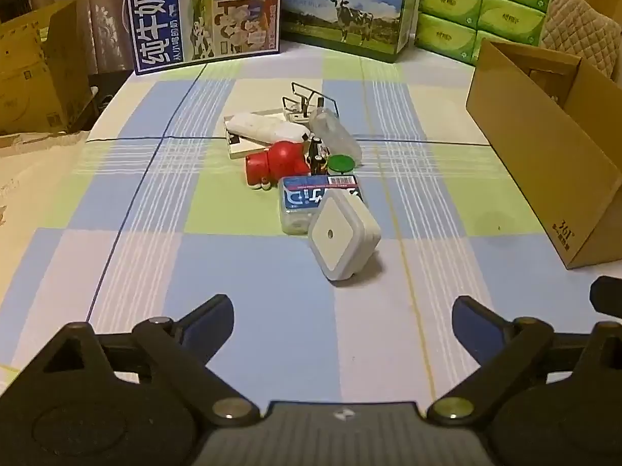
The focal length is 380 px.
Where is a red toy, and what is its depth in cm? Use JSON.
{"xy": [283, 160], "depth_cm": 39.4}
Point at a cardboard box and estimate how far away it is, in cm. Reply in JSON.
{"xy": [607, 180], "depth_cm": 28.9}
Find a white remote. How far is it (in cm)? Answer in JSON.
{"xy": [250, 125], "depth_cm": 46.4}
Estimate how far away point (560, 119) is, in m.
0.349
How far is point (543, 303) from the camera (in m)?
0.326
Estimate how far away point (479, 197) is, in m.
0.432
